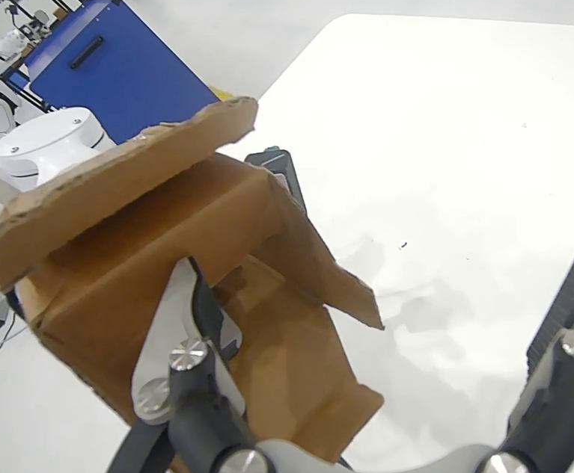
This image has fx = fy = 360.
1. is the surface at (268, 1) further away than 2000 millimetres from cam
Yes
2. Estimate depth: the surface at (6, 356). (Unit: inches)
88.4 inches
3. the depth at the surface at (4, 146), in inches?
11.7 inches
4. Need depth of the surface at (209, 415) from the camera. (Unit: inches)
3.0 inches
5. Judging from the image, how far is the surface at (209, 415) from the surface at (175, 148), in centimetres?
7.2 centimetres
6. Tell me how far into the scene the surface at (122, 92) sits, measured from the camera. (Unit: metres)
1.380 metres
